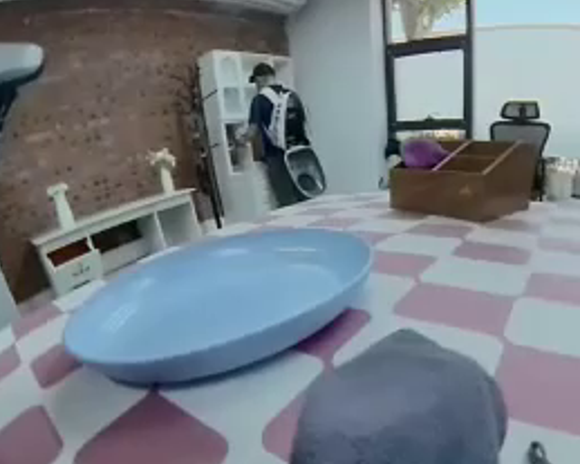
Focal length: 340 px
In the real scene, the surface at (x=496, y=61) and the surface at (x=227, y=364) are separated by 3.75 m, point to point.
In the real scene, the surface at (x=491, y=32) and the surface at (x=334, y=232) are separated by 3.65 m, point to point.
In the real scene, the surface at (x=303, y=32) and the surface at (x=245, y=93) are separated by 1.25 m, point to point.
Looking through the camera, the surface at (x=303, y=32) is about 4.02 m away.
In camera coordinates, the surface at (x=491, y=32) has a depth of 2.84 m.
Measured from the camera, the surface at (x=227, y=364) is 0.18 m away.
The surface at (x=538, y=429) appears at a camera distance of 0.10 m.
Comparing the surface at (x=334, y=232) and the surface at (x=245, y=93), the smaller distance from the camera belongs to the surface at (x=334, y=232).
